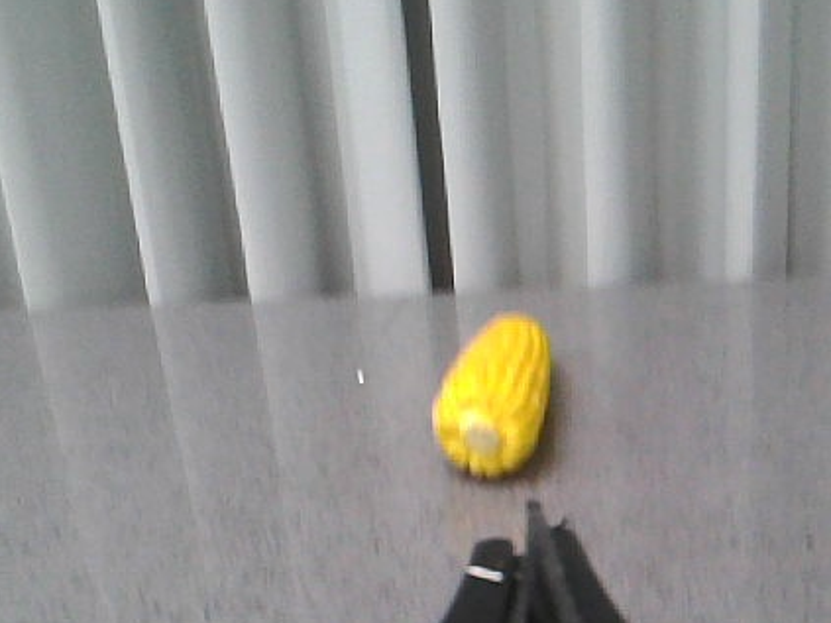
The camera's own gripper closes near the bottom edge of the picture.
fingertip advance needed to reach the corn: 316 millimeters.
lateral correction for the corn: Left 14 millimeters.
